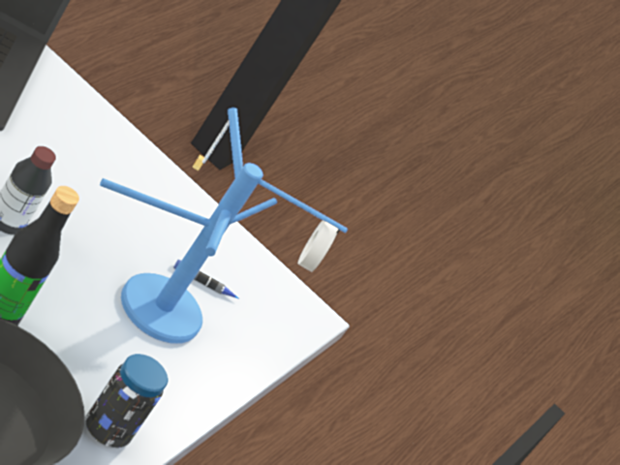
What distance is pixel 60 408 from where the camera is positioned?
2.402 metres

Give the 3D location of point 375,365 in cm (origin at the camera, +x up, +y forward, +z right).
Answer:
(-27.2, 409.4, 13.3)

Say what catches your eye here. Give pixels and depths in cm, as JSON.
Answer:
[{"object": "marker", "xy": [211, 283], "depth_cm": 272.3}]

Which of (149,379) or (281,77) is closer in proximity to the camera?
(149,379)

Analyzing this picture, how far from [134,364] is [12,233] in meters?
0.330

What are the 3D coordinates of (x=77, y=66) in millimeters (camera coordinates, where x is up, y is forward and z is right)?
(357, 4308, -500)

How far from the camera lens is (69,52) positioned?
14.200ft

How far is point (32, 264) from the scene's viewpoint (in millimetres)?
2377

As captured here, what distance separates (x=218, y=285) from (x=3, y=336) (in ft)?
1.285

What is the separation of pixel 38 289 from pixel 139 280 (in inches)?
10.03

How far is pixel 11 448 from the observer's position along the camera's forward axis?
2.341 m

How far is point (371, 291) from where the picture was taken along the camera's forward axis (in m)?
4.266

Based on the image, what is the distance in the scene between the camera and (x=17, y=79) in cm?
282.6

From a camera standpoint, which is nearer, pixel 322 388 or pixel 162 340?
pixel 162 340

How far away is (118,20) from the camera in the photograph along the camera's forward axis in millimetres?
4507

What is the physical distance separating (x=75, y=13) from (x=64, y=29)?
7.9 cm

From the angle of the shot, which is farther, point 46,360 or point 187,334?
point 187,334

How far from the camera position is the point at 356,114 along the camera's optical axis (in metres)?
4.723
